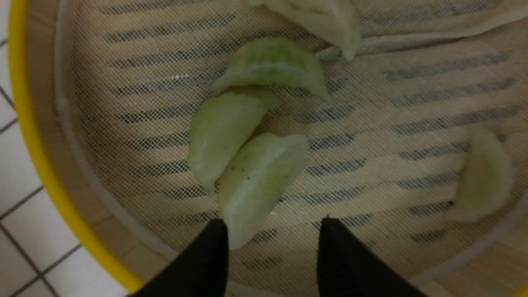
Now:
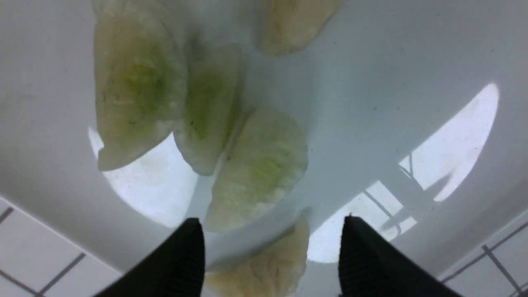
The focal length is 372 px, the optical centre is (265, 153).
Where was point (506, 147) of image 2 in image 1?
out of view
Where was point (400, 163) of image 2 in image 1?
out of view
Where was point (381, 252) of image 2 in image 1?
on the gripper
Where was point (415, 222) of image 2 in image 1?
out of view
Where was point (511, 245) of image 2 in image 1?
out of view
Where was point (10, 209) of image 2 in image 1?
out of view
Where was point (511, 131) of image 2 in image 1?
out of view
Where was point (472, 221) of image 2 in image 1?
out of view
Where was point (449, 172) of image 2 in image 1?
out of view
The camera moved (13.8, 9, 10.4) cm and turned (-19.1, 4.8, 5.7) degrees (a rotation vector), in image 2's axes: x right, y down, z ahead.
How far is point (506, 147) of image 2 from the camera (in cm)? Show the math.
In image 1: out of view, so can't triangulate
Depth ≈ 18.6 cm
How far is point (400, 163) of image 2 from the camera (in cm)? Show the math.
In image 1: out of view, so can't triangulate
Depth ≈ 18.3 cm
